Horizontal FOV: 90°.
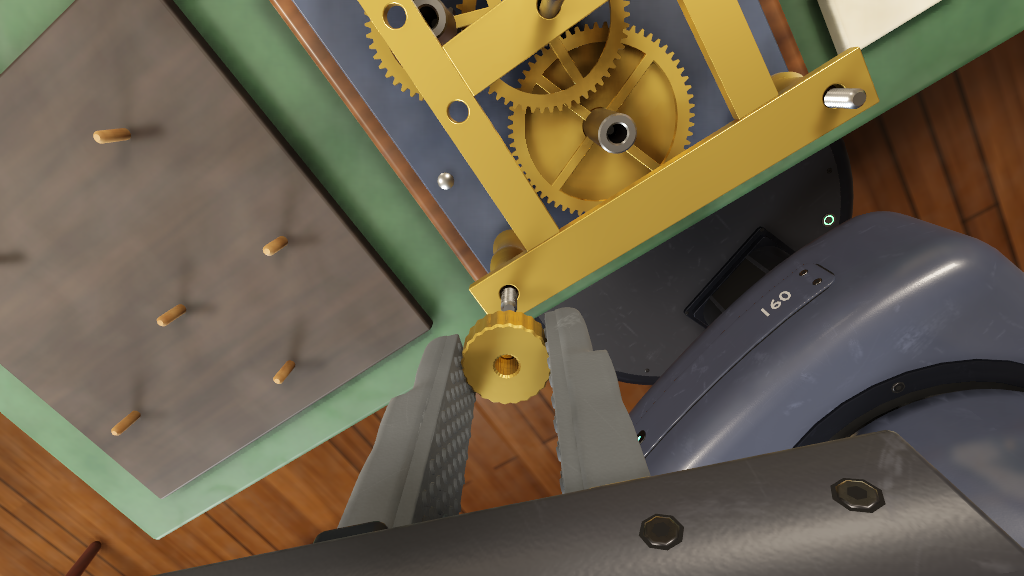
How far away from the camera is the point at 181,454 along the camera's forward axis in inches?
12.62

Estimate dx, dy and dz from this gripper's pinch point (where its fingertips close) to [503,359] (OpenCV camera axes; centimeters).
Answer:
(-0.2, 0.2, -0.2)

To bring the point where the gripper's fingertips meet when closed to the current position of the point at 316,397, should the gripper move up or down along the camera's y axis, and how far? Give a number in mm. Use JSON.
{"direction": "down", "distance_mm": 46}

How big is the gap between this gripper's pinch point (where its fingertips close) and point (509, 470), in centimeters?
126.7

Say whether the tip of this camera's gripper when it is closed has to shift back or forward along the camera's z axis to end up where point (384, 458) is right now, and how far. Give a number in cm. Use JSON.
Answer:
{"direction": "back", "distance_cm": 5.2}

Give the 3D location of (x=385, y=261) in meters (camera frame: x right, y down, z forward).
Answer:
(-0.070, -0.015, 0.283)

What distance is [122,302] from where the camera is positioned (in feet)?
0.927

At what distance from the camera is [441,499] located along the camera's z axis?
0.332 ft

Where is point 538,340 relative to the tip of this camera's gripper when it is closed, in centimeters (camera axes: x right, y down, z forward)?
(0.8, -0.5, -1.5)

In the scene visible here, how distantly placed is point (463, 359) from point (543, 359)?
22mm

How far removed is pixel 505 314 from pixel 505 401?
25 mm

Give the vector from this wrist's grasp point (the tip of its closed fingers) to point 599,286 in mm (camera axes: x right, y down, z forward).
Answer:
(150, -22, 716)

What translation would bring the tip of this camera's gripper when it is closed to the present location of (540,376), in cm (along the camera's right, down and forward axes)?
(0.9, 0.6, -1.1)

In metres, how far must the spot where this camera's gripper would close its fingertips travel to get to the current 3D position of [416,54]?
0.099

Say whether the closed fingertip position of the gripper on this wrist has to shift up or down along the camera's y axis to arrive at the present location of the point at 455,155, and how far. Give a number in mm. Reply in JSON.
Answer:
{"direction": "up", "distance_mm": 81}

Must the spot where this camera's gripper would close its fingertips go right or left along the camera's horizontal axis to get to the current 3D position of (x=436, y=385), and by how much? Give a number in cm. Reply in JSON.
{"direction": "left", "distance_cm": 1.8}

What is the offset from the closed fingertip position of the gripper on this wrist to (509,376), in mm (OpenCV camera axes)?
(0, 6, -10)

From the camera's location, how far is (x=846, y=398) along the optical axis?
238mm

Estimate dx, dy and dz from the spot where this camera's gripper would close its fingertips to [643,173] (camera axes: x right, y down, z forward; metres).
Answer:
(0.059, -0.069, 0.070)

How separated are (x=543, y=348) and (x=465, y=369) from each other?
0.023 m
